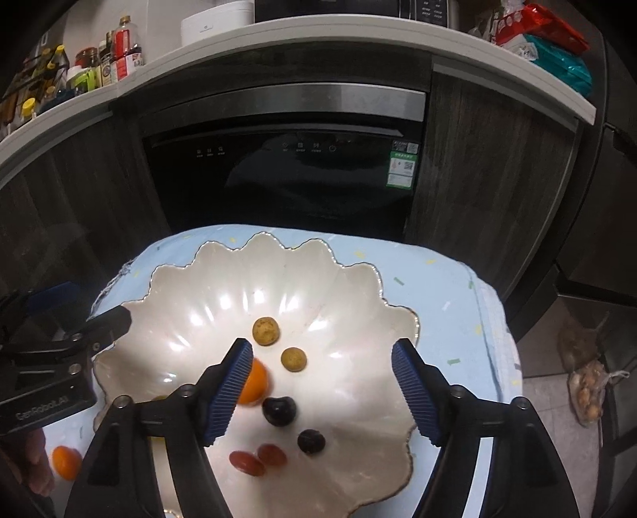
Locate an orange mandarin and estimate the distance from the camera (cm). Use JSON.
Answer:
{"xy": [254, 381], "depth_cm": 17.5}

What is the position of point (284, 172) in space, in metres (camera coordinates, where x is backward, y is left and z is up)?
(-0.415, 0.072, 0.187)

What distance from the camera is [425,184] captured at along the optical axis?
0.379 m

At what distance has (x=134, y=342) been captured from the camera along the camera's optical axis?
18.3 cm

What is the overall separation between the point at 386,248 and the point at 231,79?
37.9cm

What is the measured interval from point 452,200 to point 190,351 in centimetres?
45.9

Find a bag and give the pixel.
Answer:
[589,391]

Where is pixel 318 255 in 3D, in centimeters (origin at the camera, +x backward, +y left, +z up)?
(-24.6, 0.5, 2.1)

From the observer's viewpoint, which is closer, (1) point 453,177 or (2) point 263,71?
(2) point 263,71

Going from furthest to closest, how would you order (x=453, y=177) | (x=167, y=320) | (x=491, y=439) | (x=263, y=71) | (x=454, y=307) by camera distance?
(x=453, y=177), (x=263, y=71), (x=454, y=307), (x=167, y=320), (x=491, y=439)

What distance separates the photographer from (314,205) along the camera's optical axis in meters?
0.455

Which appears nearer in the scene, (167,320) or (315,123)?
(167,320)

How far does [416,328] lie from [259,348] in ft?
0.483

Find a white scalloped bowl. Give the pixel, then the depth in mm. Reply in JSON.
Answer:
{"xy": [350, 318], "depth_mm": 226}

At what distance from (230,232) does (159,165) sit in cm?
29.5

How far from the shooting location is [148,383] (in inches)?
6.95

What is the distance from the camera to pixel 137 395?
15.9 centimetres

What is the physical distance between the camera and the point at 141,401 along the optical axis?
0.158 m

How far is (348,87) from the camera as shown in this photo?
28.6 cm

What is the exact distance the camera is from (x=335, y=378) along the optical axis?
0.681 ft
